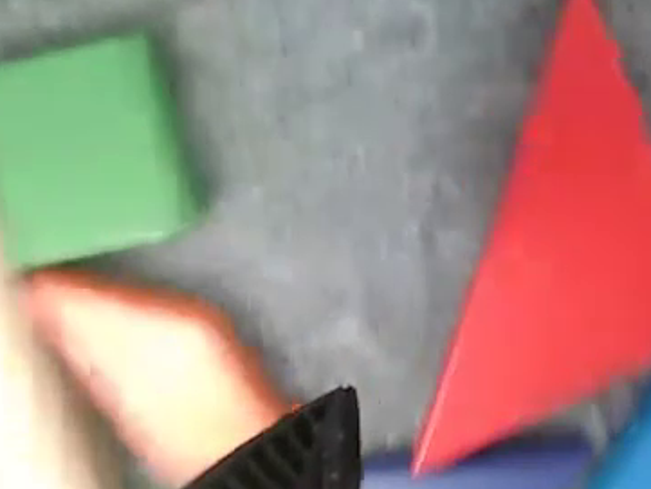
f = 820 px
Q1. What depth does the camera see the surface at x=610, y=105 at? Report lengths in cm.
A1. 13.8 centimetres

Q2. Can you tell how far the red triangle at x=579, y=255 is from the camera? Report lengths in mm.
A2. 147 millimetres

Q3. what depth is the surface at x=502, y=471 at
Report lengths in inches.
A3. 6.3 inches

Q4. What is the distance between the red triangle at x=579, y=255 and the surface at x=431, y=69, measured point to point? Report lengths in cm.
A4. 4.3 centimetres

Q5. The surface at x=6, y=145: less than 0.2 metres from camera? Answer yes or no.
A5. yes

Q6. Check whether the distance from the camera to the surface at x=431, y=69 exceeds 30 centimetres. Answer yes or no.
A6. no

